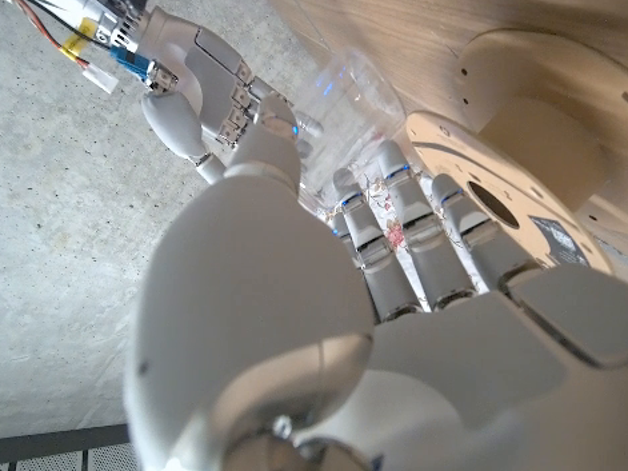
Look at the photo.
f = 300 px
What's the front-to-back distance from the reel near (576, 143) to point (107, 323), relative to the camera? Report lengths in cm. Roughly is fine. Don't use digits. Eighty-five centimetres.
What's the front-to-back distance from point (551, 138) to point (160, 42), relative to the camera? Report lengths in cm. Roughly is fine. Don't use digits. Ten centimetres.
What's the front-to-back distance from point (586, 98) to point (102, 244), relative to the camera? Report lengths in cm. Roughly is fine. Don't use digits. Seventy-one centimetres.
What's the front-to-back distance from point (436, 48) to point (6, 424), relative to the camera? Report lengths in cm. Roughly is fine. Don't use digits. Eighty-three centimetres.
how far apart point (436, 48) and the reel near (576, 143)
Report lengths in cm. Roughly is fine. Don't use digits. Fourteen centimetres.
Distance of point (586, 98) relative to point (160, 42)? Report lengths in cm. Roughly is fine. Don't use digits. Thirty-three centimetres.
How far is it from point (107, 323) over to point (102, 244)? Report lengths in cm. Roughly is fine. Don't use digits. Thirty centimetres.
